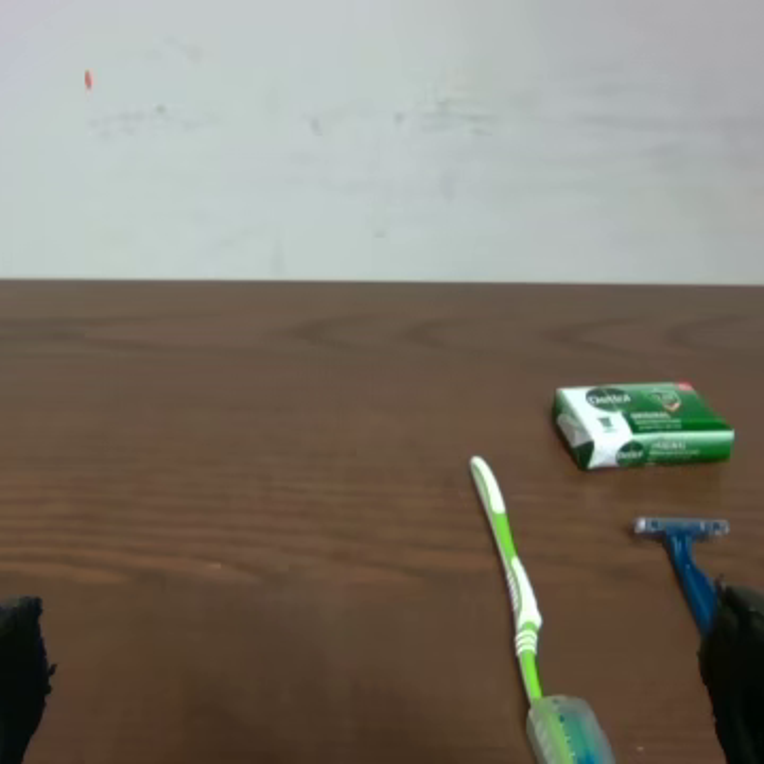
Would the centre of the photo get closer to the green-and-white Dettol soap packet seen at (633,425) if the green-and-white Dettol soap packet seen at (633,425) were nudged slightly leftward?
yes
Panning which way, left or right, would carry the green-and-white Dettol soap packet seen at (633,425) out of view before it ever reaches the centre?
left
